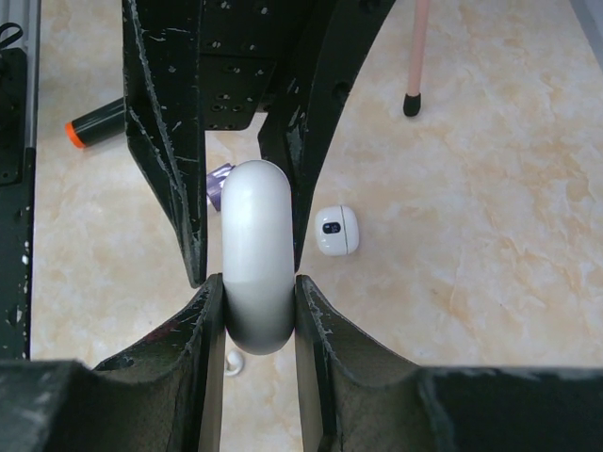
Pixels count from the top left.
**What is the Euclidean distance between the spot at pixel (171, 342) and the spot at pixel (22, 240)? Measure in mm. A rough figure will do.**
~473 mm

**Any idea how far the spot at pixel (271, 35) is from the spot at pixel (393, 215)? Measure in mm. A rough figure will do.**
roughly 334 mm

**What depth would a depth sensor at the camera report for the spot at pixel (171, 342)? Measure in mm. A rough figure will do.**
Estimated at 85 mm.

**Depth of the spot at pixel (522, 328) from the viewer? Measure in mm. A rough figure will do.**
Looks like 427 mm.

**depth from camera for the spot at pixel (22, 240)
Measure in mm. A rough figure will do.**
I'd say 451 mm.

**Compare the spot at pixel (271, 35) with the spot at pixel (393, 215): which one is closer to the camera?**
It looks like the spot at pixel (271, 35) is nearer.

